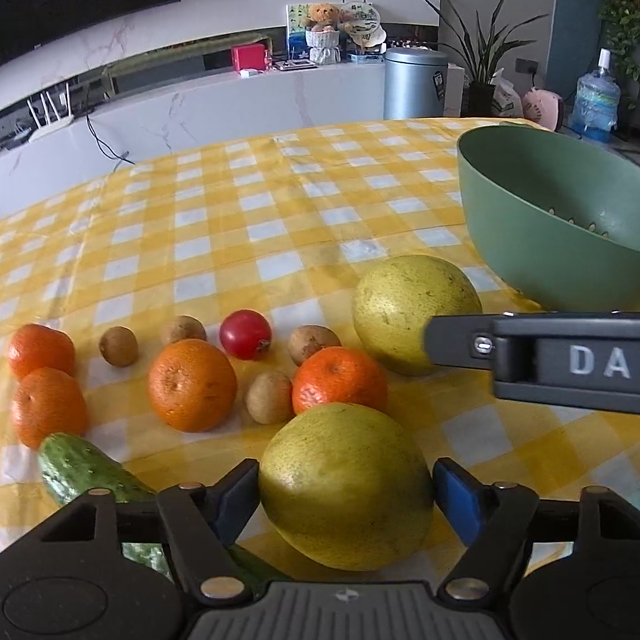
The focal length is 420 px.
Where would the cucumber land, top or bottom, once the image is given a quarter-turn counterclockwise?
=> bottom
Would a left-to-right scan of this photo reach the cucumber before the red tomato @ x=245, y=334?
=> yes
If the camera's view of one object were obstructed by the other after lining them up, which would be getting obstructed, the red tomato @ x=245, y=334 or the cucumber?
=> the red tomato
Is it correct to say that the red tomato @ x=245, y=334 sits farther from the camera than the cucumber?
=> yes
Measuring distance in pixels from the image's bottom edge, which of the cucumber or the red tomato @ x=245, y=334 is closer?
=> the cucumber
